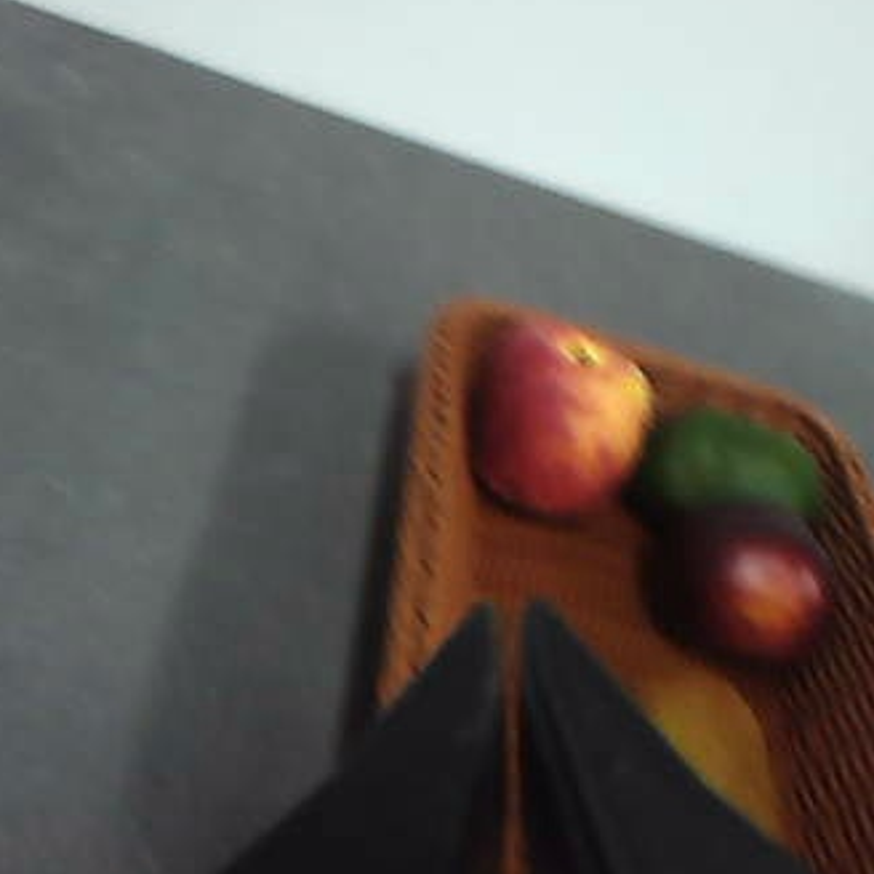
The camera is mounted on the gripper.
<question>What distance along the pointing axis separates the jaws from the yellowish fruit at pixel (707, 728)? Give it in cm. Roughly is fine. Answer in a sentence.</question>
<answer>Along the tool axis, the yellowish fruit at pixel (707, 728) sits beyond the tool tip by 19 centimeters.</answer>
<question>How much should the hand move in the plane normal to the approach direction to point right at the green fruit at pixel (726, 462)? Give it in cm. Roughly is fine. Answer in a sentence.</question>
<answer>The alignment correction needed for the green fruit at pixel (726, 462) in the gripper frame is 8 centimeters right and 14 centimeters down.</answer>
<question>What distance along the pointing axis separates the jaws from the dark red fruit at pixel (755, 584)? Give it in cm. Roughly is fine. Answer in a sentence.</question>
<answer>Along the tool axis, the dark red fruit at pixel (755, 584) sits beyond the tool tip by 27 centimeters.</answer>
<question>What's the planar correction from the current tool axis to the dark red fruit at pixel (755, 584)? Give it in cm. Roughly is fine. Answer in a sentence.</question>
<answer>Aligning the claw with the dark red fruit at pixel (755, 584) in the gripper frame takes 8 centimeters right and 16 centimeters down.</answer>
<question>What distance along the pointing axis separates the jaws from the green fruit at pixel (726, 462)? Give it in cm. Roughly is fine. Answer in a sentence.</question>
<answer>Along the tool axis, the green fruit at pixel (726, 462) sits beyond the tool tip by 33 centimeters.</answer>
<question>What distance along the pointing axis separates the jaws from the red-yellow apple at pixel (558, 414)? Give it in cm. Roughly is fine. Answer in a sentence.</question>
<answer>Along the tool axis, the red-yellow apple at pixel (558, 414) sits beyond the tool tip by 31 centimeters.</answer>
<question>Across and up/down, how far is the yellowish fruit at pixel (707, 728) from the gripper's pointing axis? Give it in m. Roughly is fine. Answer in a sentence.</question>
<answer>The in-plane displacement from the gripper axis to the yellowish fruit at pixel (707, 728) amounts to 0.06 meters right and 0.16 meters down.</answer>
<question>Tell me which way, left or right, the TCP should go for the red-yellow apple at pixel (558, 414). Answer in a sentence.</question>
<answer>The red-yellow apple at pixel (558, 414) lies to the gripper's right.</answer>
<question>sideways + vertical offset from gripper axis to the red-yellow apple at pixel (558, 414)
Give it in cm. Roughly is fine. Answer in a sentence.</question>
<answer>The in-plane displacement from the gripper axis to the red-yellow apple at pixel (558, 414) amounts to 2 centimeters right and 11 centimeters down.</answer>
